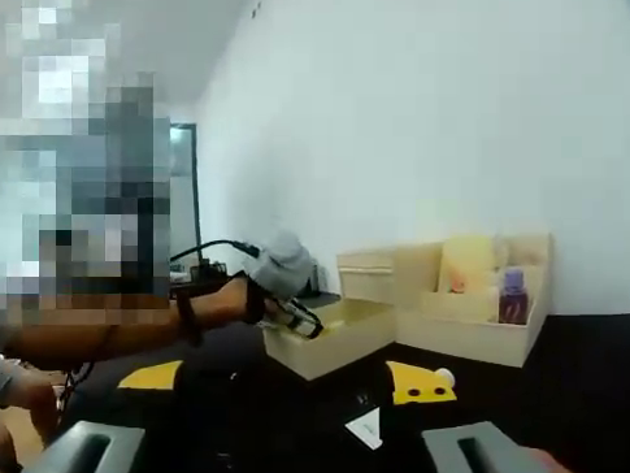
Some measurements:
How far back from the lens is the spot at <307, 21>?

0.828 metres

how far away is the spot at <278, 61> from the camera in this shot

1.033 metres

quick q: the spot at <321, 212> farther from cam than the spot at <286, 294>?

yes

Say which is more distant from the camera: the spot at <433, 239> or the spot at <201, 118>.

the spot at <201, 118>

